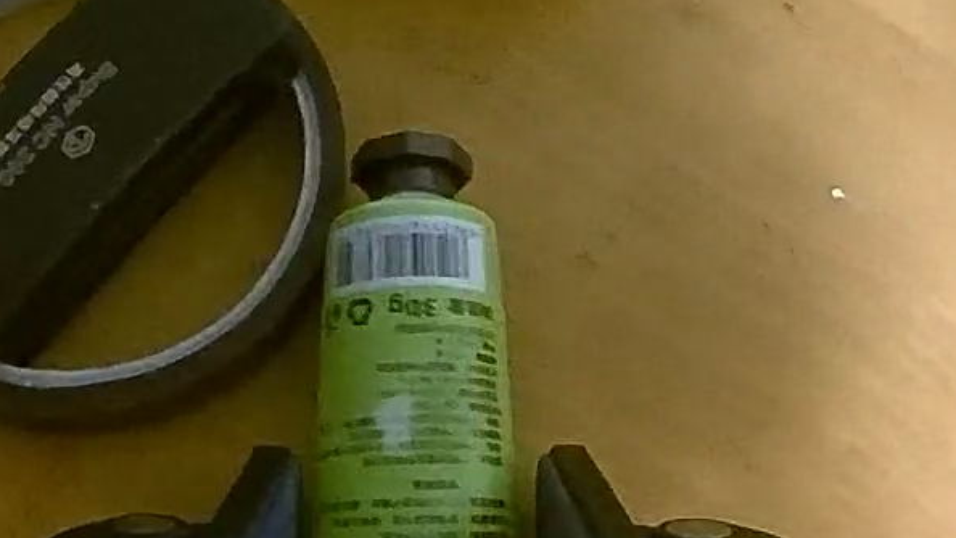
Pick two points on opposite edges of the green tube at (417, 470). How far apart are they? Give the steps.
Real span ≈ 2.4 cm
Opposite edges: (314, 470), (514, 470)
Apparent span = 514 - 314 = 200 px
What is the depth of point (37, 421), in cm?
17.7
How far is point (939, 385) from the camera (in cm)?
17.9
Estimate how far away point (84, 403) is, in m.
0.170
